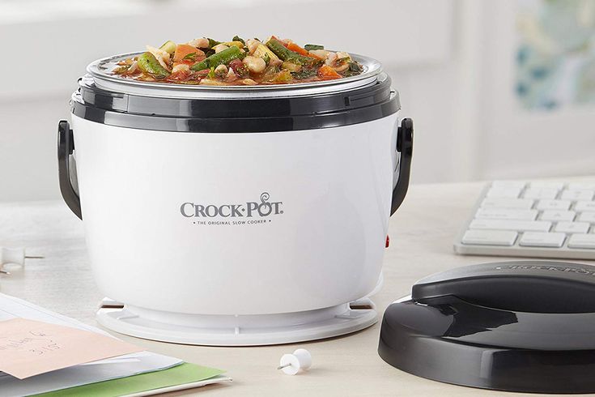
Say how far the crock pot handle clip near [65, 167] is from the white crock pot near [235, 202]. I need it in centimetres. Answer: Roughly 10.8 cm in a straight line.
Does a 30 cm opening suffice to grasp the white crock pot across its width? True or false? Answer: true
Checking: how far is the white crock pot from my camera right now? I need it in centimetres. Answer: I'd estimate 73.3 cm.
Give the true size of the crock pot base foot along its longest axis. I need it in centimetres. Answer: Approximately 13.7 cm.
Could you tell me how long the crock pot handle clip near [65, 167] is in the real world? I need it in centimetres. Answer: 5.0 cm, roughly.
